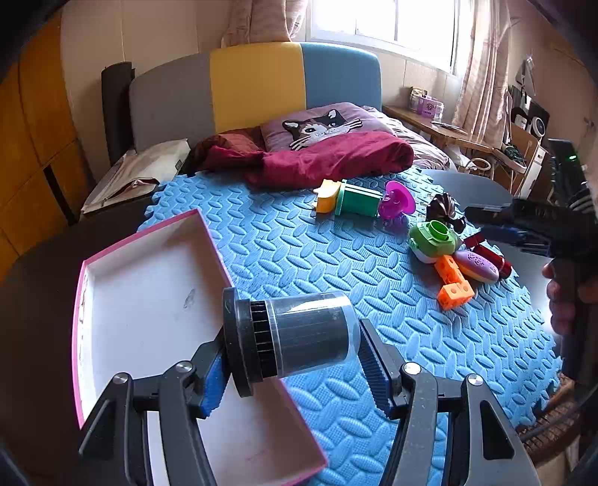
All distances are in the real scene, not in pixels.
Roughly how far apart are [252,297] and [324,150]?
31.0 centimetres

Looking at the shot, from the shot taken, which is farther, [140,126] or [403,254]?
[140,126]

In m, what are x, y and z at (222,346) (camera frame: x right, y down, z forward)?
(-0.032, 0.037, 0.091)

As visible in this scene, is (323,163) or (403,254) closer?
(403,254)

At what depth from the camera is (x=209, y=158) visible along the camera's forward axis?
407 mm

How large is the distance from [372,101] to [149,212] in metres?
1.000

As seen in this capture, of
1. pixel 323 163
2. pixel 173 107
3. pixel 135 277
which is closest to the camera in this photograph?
pixel 135 277

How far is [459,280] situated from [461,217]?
0.089 metres

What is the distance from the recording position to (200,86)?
64.1 cm

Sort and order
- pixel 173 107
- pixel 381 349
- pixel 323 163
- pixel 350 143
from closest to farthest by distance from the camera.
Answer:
pixel 381 349
pixel 323 163
pixel 350 143
pixel 173 107

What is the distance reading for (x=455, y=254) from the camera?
0.759 ft

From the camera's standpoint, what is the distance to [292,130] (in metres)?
0.684

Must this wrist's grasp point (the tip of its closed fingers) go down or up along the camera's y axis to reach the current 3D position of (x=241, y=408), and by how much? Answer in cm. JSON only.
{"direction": "down", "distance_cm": 7.7}

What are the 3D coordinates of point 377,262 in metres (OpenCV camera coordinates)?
(0.091, 0.002, 0.250)

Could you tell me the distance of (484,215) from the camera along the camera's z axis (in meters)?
0.159

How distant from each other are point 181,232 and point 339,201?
0.667ft

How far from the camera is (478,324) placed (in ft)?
0.627

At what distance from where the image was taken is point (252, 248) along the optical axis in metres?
0.261

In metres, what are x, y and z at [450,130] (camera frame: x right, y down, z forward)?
(0.804, -0.688, 0.859)

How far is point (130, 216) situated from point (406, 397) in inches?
18.03

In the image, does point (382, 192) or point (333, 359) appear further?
point (382, 192)

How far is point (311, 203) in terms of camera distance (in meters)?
0.323

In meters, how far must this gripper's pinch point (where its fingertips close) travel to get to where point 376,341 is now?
0.052

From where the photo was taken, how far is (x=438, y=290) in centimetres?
22.3

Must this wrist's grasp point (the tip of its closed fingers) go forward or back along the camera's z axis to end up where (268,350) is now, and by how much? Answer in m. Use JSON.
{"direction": "back", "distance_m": 0.036}

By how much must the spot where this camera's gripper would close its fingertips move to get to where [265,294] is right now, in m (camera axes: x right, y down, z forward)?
(-0.030, -0.002, 0.090)

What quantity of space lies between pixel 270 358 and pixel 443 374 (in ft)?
0.558
